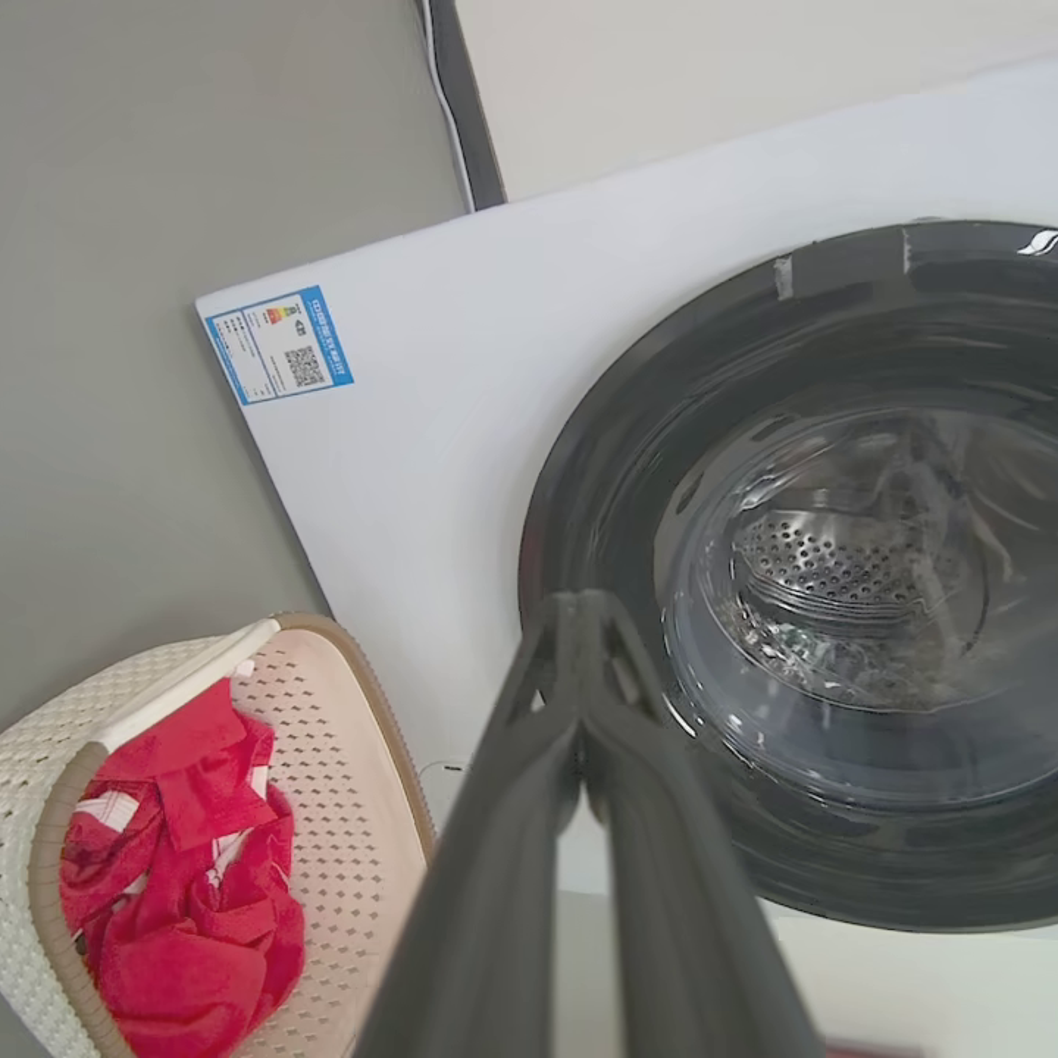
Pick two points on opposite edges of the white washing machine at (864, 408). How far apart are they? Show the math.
True span: about 49.2 cm
Opposite edges: (864, 108), (864, 923)
Span in pixels = 923 - 108 = 815 px
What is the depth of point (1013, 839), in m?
0.46
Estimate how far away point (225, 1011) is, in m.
0.42
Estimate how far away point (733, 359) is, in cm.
37.9
